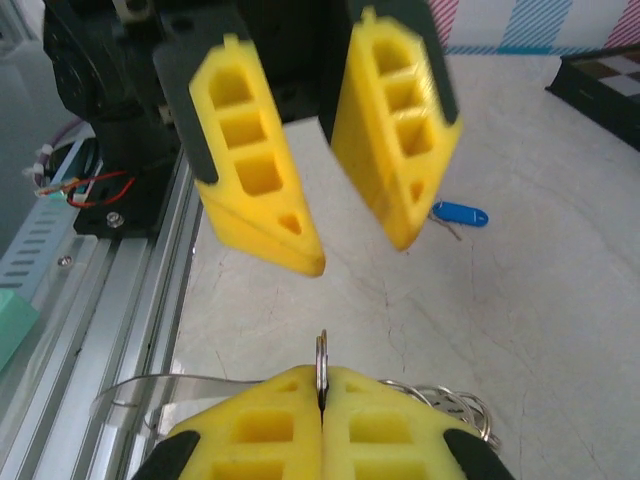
**Question:** I'm trying to tell which is farther from the camera, point (397, 38) or point (317, 442).
Options: point (317, 442) | point (397, 38)
**Answer:** point (397, 38)

**Question:** From where the camera is, is point (191, 216) the more distant one compared to point (441, 394)?
Options: Yes | No
**Answer:** Yes

**Question:** Quick one: point (58, 137) nearer the lens than point (60, 394)?
Options: No | Yes
**Answer:** No

